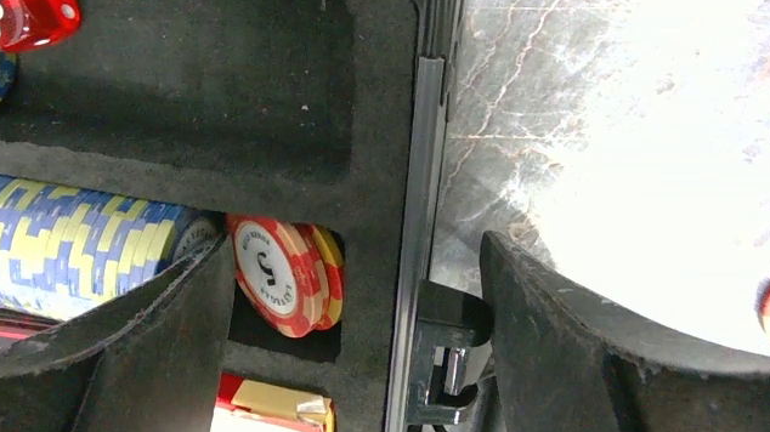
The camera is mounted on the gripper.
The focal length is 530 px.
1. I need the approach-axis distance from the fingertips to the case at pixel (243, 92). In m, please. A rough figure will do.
0.02
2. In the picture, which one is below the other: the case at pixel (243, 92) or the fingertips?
the fingertips
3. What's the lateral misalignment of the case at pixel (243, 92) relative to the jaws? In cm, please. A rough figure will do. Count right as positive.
-3
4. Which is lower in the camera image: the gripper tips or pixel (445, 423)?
pixel (445, 423)
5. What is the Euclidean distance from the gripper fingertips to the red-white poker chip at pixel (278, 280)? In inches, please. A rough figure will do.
1
